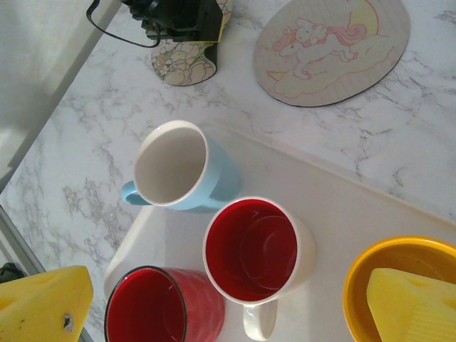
Prompt: Identify the yellow cup and give its position relative to the camera as x, y, z in cm, using the axes x right, y up, z forward.
Response: (15.7, -6.9, 23.1)

